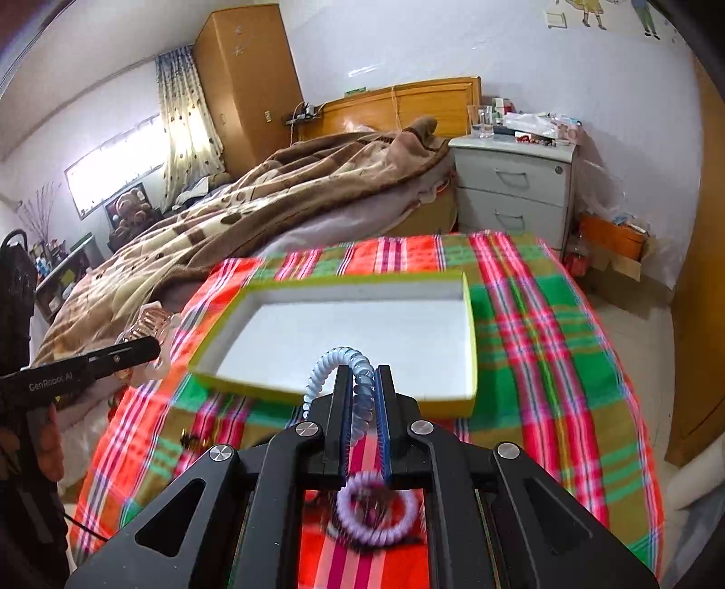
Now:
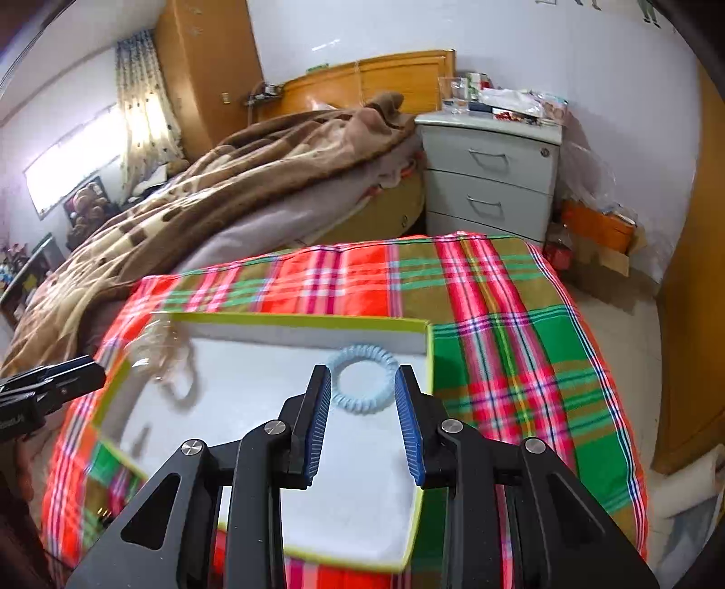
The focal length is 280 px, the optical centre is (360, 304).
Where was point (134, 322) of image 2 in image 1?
[222, 291]
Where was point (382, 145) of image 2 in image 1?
[421, 165]
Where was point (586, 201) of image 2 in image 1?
[600, 213]
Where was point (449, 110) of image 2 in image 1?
[477, 134]
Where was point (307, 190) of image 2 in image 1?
[360, 202]
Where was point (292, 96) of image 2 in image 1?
[331, 117]
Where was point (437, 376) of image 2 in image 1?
[474, 312]
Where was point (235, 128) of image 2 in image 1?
[279, 146]
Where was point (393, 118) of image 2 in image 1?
[429, 142]
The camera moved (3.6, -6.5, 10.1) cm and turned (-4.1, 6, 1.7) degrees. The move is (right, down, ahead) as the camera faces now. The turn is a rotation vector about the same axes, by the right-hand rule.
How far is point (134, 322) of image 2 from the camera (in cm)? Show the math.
Same point in image 1: (222, 291)
Lens distortion: too large to triangulate
Depth ~ 28.5 cm
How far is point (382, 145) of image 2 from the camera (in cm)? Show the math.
Same point in image 1: (421, 165)
Lens distortion: too large to triangulate
Depth ~ 64.3 cm
